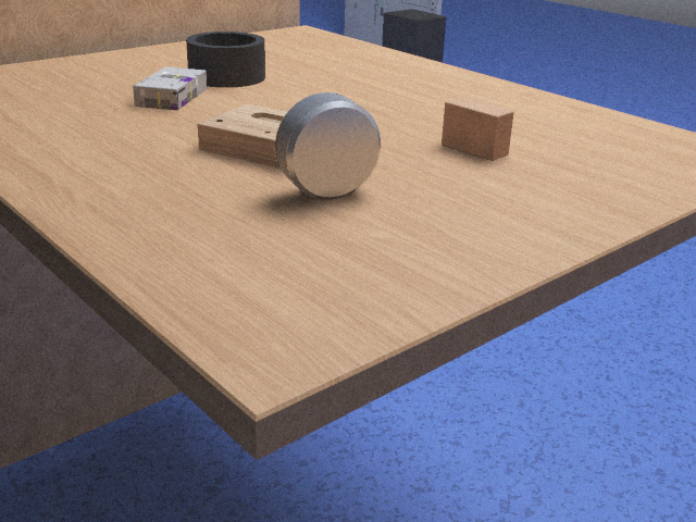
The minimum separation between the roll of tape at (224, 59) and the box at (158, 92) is 0.6 inches.
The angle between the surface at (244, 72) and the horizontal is 90°.
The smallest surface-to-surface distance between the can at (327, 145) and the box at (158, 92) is 10.4 inches.
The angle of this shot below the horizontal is 27°.
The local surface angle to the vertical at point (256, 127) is 90°.
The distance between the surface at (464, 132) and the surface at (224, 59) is 13.3 inches.
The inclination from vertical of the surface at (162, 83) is 89°.
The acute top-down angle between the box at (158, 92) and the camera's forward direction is 11°.
